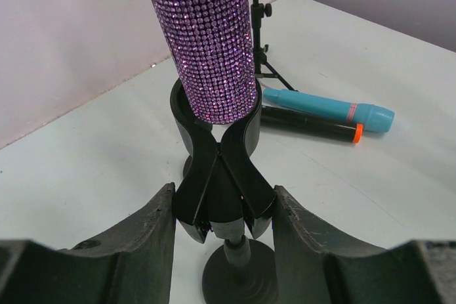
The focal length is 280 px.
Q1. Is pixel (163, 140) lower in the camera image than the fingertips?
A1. no

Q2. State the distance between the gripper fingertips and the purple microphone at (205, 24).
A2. 0.082 m

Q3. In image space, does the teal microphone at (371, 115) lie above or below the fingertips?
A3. above

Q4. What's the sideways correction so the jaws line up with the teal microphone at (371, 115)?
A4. right by 0.235 m

